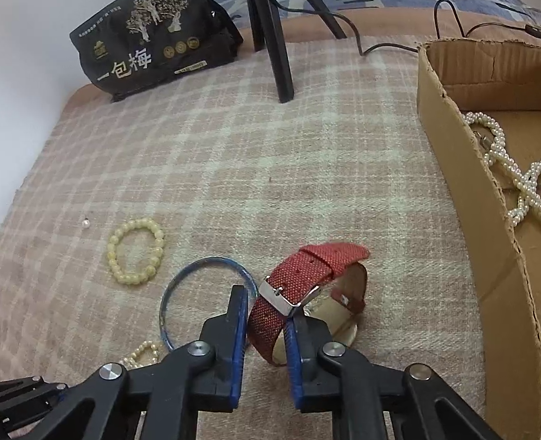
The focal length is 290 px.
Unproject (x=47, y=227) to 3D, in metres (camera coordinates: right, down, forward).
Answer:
(-0.271, 0.010, 0.272)

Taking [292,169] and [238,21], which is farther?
[238,21]

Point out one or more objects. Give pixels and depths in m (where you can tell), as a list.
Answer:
- bangle [165, 299]
- open cardboard box [467, 183]: 0.116 m
- black tripod [271, 35]: 0.228 m
- black printed bag [150, 43]: 0.307 m
- watch [304, 272]: 0.105 m
- twisted white pearl rope [527, 188]

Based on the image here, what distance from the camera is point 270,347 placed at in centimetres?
10.1

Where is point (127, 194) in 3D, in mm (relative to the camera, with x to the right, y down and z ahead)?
(-136, -24, 248)

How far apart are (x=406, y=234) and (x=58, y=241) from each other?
327 mm

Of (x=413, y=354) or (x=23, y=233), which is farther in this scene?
(x=23, y=233)

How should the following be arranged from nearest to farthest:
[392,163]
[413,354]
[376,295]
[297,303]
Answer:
[297,303] → [413,354] → [376,295] → [392,163]

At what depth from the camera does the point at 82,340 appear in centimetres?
18.1

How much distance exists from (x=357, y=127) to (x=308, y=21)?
246 mm

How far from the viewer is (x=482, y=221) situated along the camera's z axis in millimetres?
105

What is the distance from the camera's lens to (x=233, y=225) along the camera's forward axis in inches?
7.62

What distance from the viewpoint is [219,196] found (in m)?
0.211

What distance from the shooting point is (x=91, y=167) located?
0.992ft

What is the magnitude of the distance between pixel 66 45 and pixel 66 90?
11.1 cm

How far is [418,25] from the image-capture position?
267mm

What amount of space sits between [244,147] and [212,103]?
9.4cm

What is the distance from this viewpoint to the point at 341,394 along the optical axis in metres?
0.062
